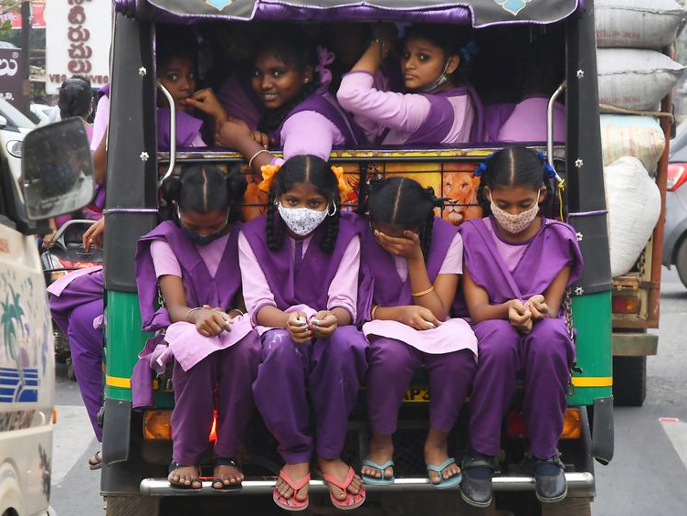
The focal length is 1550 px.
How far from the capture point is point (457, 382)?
5439 mm

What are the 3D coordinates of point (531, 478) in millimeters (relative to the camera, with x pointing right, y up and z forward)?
(675, -794, 5564)

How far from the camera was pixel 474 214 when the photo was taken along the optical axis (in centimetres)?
624

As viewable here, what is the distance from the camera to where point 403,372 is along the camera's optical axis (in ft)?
17.7

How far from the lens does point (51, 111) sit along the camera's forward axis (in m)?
17.5

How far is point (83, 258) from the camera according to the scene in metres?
7.96

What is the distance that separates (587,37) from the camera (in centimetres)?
592

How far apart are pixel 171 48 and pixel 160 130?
58cm

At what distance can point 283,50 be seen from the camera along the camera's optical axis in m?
6.44

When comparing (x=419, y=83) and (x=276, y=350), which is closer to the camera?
(x=276, y=350)

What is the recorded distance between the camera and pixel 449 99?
6.50m

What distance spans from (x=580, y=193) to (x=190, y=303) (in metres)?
1.53

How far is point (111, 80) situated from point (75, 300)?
1.30 m

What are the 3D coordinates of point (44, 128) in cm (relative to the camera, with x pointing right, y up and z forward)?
(-77, 33, 403)

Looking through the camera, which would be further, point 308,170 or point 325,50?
point 325,50

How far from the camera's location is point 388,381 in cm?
539

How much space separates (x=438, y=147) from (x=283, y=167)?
79cm

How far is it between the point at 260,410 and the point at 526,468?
104cm

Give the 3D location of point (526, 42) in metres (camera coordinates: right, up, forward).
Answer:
(0.81, 0.95, 6.88)

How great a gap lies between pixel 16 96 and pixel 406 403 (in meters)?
25.5
